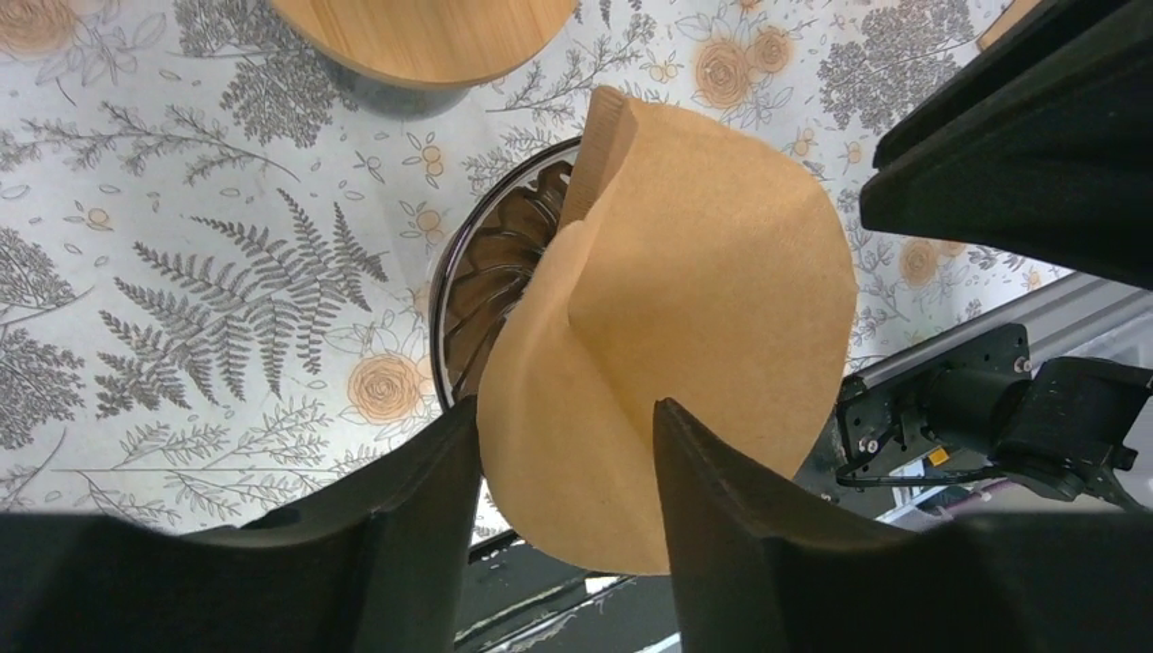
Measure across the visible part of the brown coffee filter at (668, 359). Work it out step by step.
Actual size ~ 11.0 cm
Edge pixels: (586, 567), (756, 140)
Apparent size = sqrt((756 - 586)**2 + (567 - 140)**2) = 460 px
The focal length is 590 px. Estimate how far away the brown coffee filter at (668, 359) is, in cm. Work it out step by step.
Distance from the camera = focal length * actual size / apparent size = 590 * 11.0 / 460 = 14.1 cm
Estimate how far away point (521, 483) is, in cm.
13.7
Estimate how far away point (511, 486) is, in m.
0.14
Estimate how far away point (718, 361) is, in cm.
14.7
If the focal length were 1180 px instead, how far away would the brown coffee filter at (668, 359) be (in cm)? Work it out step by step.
Distance from the camera = focal length * actual size / apparent size = 1180 * 11.0 / 460 = 28.2 cm
